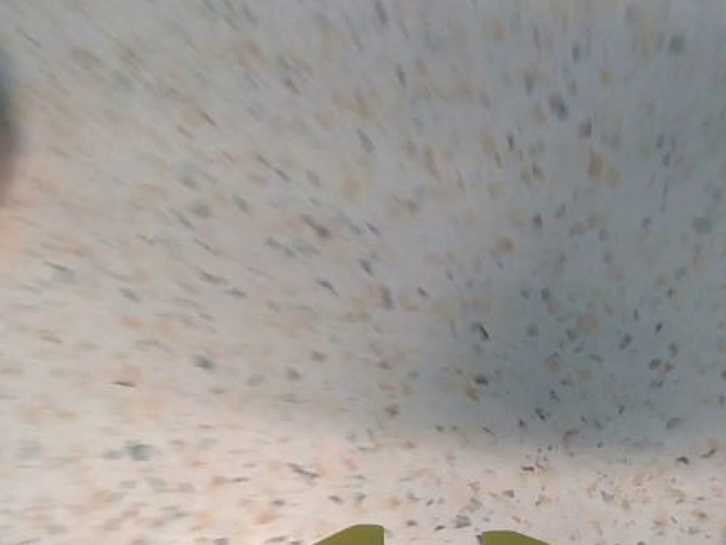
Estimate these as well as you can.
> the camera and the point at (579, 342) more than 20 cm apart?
no
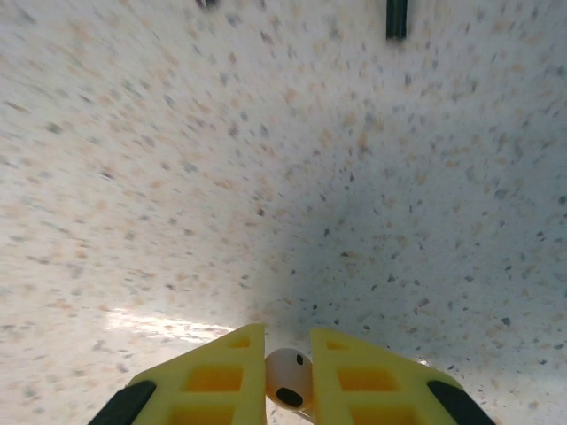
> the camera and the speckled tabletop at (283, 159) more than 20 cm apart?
no
